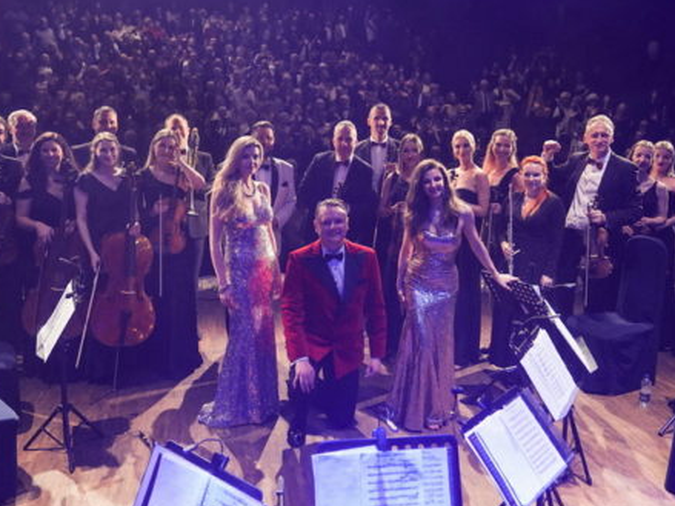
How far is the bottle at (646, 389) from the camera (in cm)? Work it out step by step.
Edges: (646, 374), (644, 408)
Actual span ≈ 20.7 cm
Span in the image = √((646 − 644)² + (408 − 374)²) = 34 px
Focal length ≈ 790 px
Depth = focal length × actual span ÷ span in the image = 790 × 20.7 ÷ 34 = 481.0 cm
